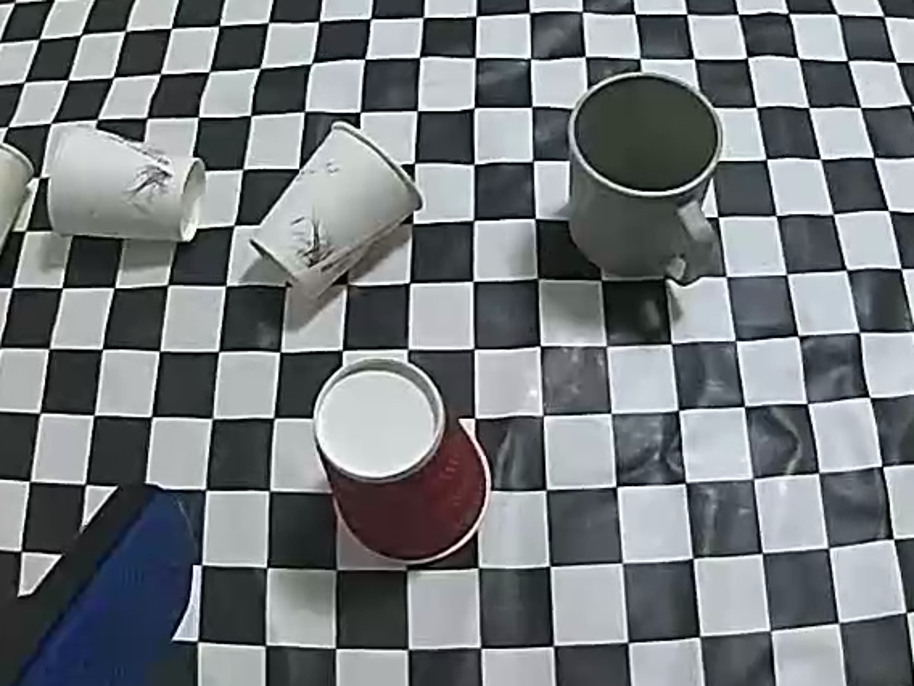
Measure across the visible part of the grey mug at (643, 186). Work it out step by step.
Actual span ≈ 12.4 cm
Opposite edges: (641, 278), (646, 74)
Apparent span = √((646 − 641)² + (278 − 74)²) = 204 px
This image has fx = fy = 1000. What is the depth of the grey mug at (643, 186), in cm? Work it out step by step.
Depth = focal length × actual span ÷ apparent span = 1000 × 12.4 ÷ 204 = 60.8 cm
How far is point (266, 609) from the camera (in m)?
0.49
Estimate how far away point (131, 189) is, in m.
0.57
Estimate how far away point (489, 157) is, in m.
0.67
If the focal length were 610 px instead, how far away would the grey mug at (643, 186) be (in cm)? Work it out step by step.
Depth = focal length × actual span ÷ apparent span = 610 × 12.4 ÷ 204 = 37.1 cm
